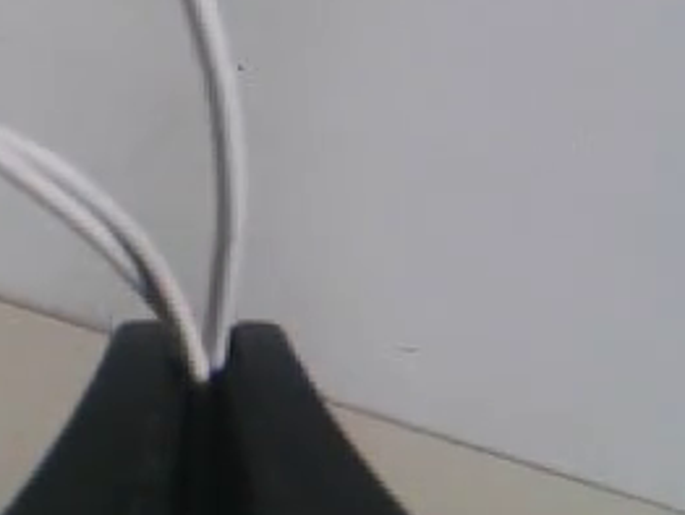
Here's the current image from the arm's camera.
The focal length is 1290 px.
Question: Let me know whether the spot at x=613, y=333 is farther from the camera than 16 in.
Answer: yes

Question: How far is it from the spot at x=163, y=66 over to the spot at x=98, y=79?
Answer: ~1.2 in

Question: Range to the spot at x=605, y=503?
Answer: It's about 23.6 in away.

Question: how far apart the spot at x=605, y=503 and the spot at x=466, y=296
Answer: They're about 4.8 in apart.

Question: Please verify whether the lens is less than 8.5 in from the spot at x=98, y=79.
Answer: no

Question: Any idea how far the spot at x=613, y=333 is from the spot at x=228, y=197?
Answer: Somewhere around 6.3 in.

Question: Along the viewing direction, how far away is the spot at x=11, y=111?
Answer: The depth is 21.3 in.

